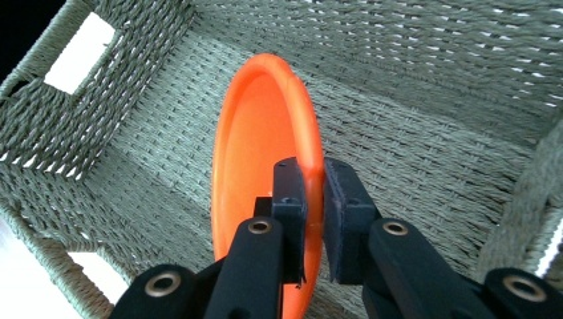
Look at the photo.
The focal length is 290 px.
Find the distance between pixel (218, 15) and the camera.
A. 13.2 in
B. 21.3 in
A
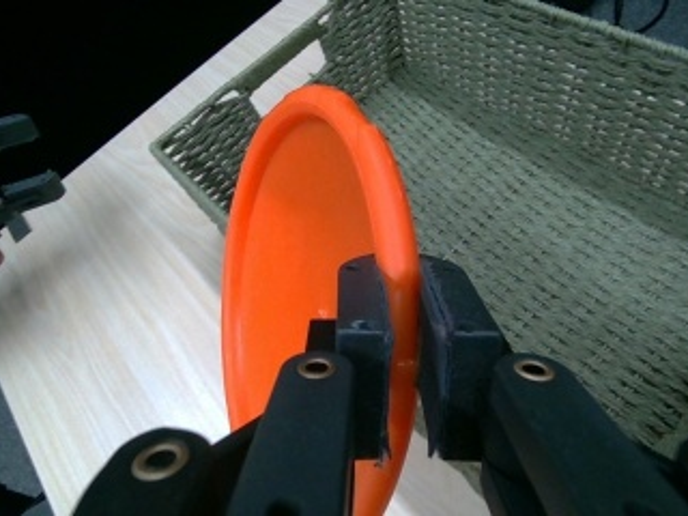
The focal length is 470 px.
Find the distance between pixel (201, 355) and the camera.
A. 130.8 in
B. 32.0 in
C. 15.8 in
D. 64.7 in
C
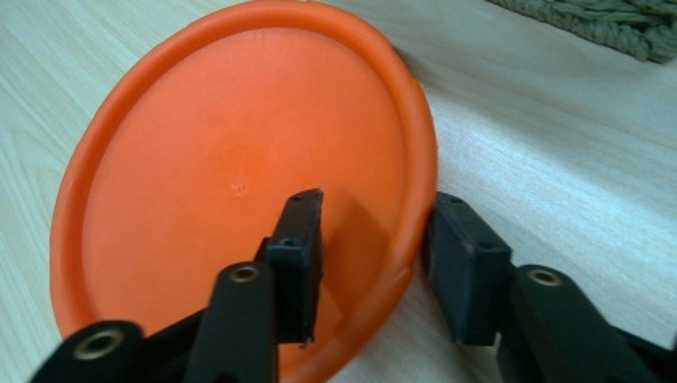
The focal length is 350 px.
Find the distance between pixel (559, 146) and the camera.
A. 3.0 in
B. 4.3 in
B
